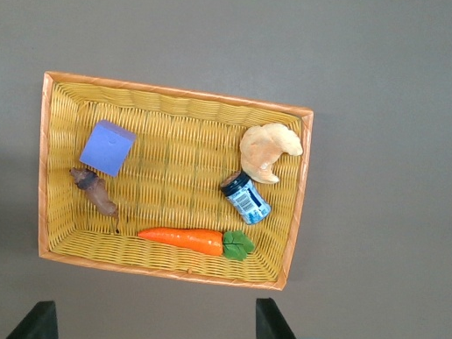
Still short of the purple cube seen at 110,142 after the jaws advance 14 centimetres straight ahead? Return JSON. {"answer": true}
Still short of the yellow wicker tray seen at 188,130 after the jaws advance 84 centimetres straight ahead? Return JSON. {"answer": false}
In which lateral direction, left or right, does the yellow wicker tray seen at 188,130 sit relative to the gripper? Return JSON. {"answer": "right"}
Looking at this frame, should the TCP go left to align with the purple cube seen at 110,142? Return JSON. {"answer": true}
